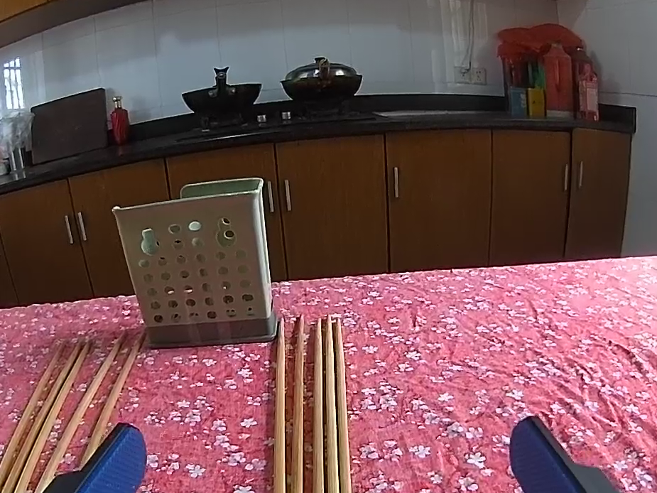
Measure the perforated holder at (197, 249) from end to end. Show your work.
Real size ≈ 15.7 cm
Edge pixels: (187, 185), (203, 345)
Apparent size = √((203 - 187)² + (345 - 185)²) = 161 px
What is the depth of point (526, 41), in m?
1.688
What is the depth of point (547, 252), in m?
1.715
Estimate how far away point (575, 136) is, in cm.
151.1
